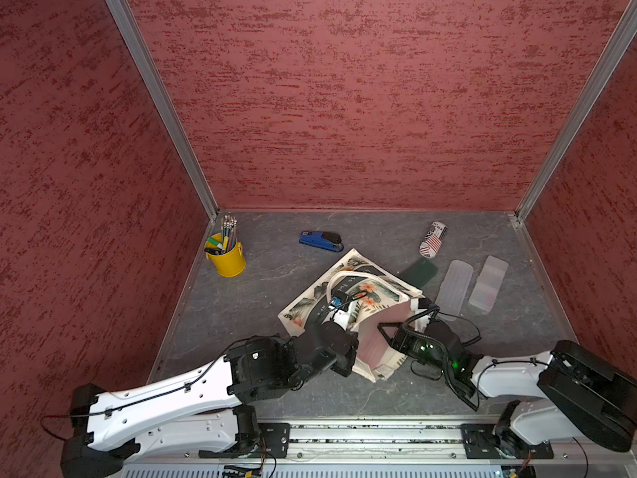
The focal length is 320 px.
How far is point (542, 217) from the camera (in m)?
1.153
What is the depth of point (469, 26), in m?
0.777
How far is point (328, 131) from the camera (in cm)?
99.6
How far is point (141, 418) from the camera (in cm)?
41.8
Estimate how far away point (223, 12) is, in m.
0.760
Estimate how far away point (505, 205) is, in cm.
124.8
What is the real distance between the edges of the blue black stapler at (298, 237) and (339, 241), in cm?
14.5
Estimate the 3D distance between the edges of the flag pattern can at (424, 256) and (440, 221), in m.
0.158
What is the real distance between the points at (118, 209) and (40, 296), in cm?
26.0
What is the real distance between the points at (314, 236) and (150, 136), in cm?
54.8
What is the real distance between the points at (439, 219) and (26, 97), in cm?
111.5
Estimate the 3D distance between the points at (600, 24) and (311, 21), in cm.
70.0
